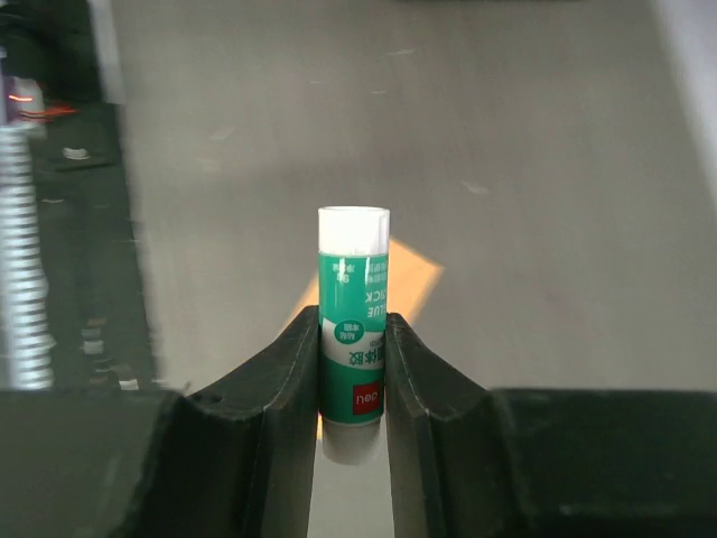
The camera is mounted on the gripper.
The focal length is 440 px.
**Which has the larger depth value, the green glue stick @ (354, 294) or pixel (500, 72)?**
pixel (500, 72)

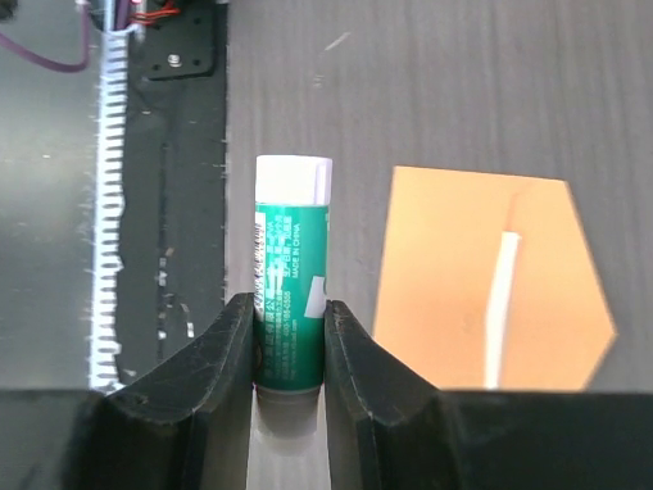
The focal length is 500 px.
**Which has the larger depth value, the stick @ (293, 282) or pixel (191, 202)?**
pixel (191, 202)

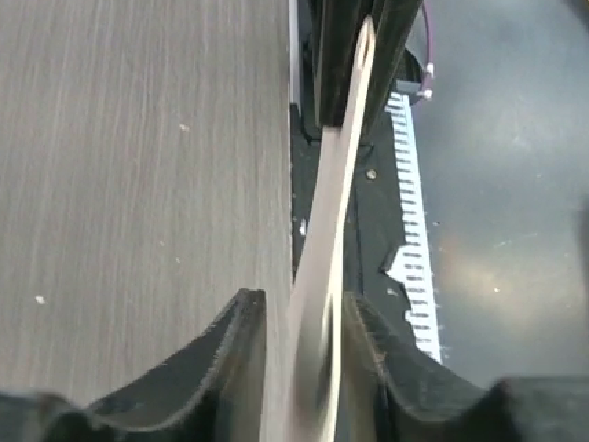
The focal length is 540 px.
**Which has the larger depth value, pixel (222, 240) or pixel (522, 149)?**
pixel (522, 149)

